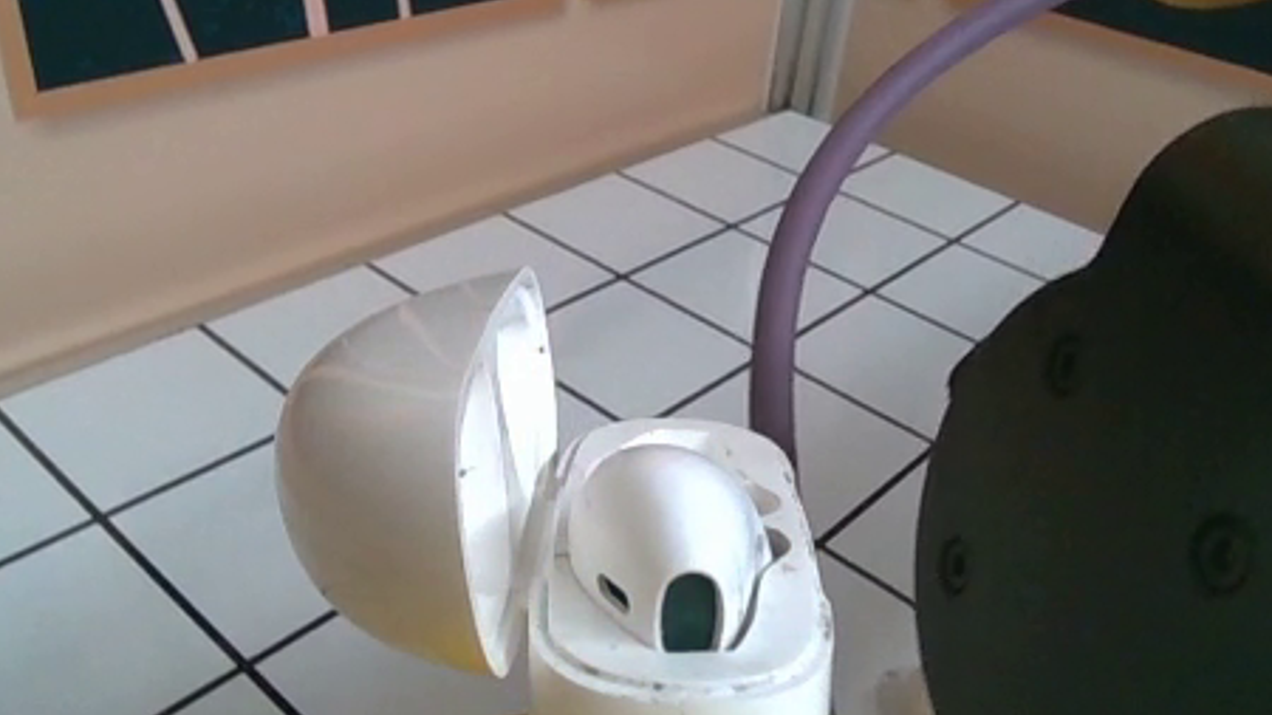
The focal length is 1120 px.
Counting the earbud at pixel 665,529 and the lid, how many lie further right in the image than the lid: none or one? One
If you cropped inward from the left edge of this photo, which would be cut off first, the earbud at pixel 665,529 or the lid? The lid
